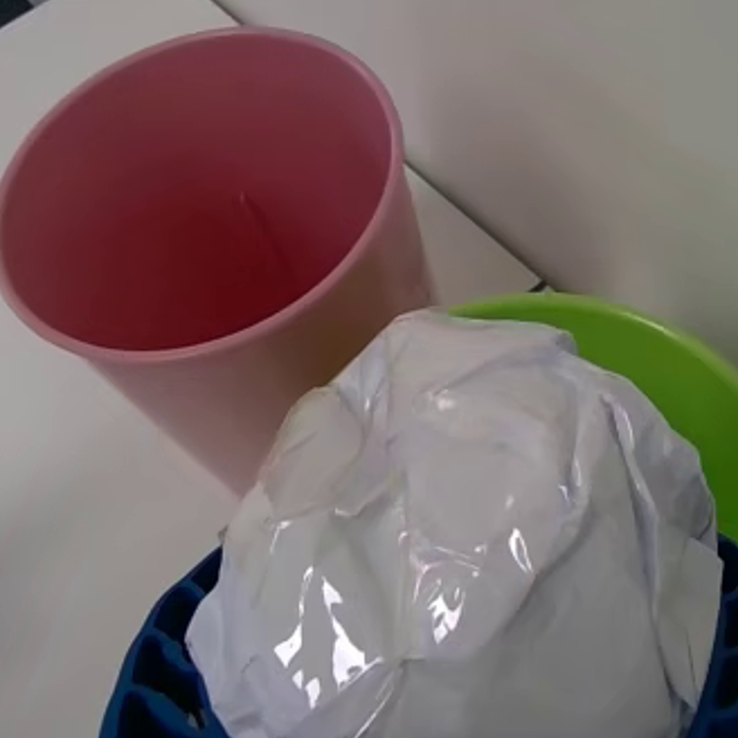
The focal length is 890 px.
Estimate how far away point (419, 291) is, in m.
0.396
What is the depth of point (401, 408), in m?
0.110
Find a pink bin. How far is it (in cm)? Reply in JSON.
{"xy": [214, 237], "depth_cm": 47.8}
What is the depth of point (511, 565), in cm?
9.2
